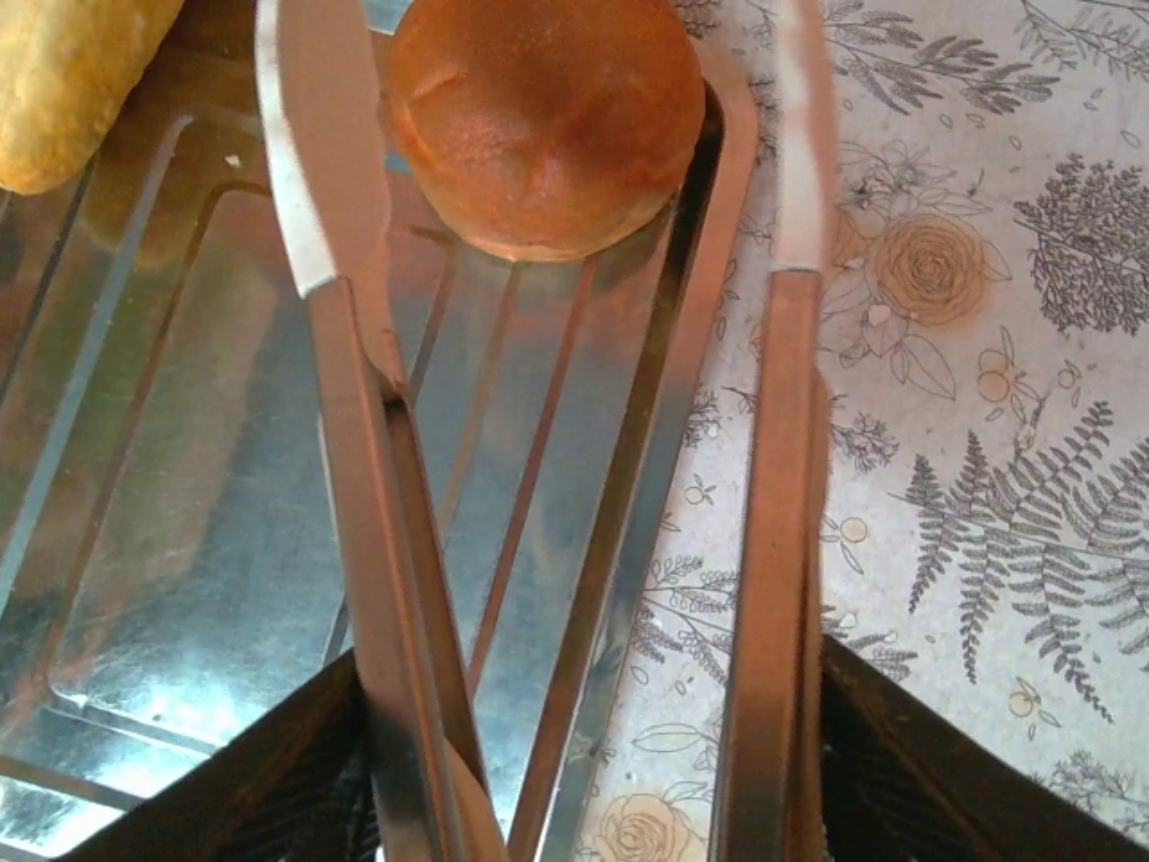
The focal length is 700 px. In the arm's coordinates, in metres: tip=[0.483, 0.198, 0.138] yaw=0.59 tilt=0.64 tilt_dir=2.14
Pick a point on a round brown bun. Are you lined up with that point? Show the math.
Round brown bun: at (544, 117)
Going straight down, the gripper lands at: (584, 610)
Error right in the picture ≈ -0.008 m
Error up in the picture ≈ 0.130 m
Picture right, in the arm's axes = (cos(yaw), sin(yaw)) = (cos(0.59), sin(0.59)) = (0.831, 0.556)
Picture up, in the arm's axes = (-sin(yaw), cos(yaw)) = (-0.556, 0.831)
Move = error right * picture right + error up * picture up = -0.008 * (0.831, 0.556) + 0.130 * (-0.556, 0.831) = (-0.079, 0.104) m
New position = tip + move = (0.483, 0.198) + (-0.079, 0.104) = (0.404, 0.302) m
Length of the move = sqrt((-0.079)^2 + 0.104^2) = 0.131 m
Lined up (within 0.02 m)? 0.131 >= 0.02, so no
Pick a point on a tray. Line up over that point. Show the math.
Tray: at (173, 579)
Going straight down, the gripper lands at: (584, 610)
Error right in the picture ≈ -0.130 m
Error up in the picture ≈ 0.011 m
Picture right, in the arm's axes = (cos(yaw), sin(yaw)) = (cos(0.59), sin(0.59)) = (0.831, 0.556)
Picture up, in the arm's axes = (-sin(yaw), cos(yaw)) = (-0.556, 0.831)
Move = error right * picture right + error up * picture up = -0.130 * (0.831, 0.556) + 0.011 * (-0.556, 0.831) = (-0.114, -0.063) m
New position = tip + move = (0.483, 0.198) + (-0.114, -0.063) = (0.369, 0.135) m
Length of the move = sqrt((-0.114)^2 + (-0.063)^2) = 0.130 m
Lined up already (within 0.02 m)? 0.130 >= 0.02, so no
